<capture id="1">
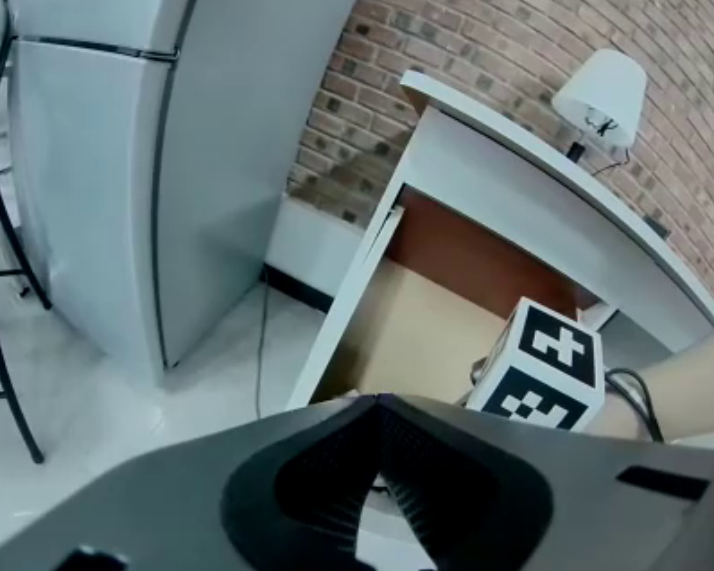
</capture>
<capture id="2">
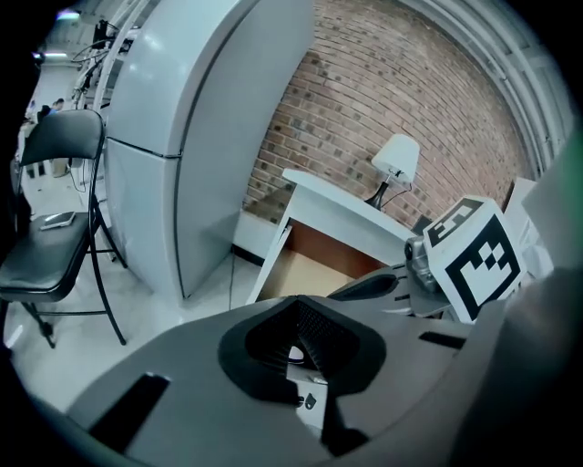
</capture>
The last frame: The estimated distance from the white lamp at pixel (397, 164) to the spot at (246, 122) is 62.3 centimetres.
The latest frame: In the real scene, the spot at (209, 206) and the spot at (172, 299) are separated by 46.9 centimetres, point to point.
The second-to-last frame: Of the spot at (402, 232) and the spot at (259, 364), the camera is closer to the spot at (402, 232).
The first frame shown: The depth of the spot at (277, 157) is 64.6 centimetres.
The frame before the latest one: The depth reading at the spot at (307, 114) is 66.0 centimetres.
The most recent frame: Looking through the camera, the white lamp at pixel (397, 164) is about 45.3 centimetres away.
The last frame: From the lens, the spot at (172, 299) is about 47.7 centimetres away.
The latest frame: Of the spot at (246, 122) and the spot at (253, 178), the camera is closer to the spot at (246, 122).
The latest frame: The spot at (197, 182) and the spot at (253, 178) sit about 48.1 centimetres from each other.
